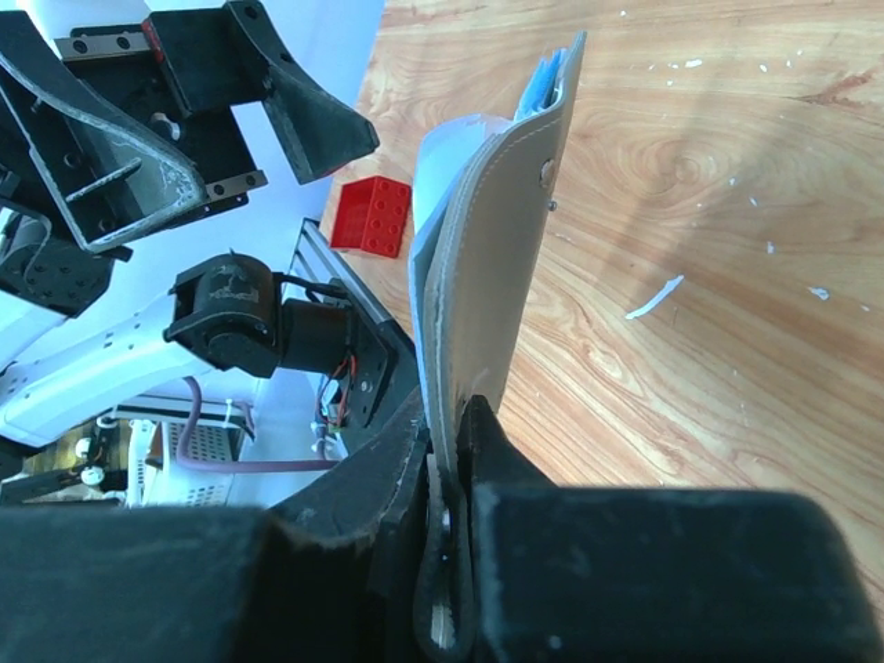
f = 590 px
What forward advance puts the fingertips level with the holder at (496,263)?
15 millimetres
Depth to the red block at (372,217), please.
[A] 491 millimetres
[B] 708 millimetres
[A] 491 millimetres
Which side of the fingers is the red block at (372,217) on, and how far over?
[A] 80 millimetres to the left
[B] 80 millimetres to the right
[A] 80 millimetres to the left
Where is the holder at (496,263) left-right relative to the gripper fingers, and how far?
11 millimetres to the right
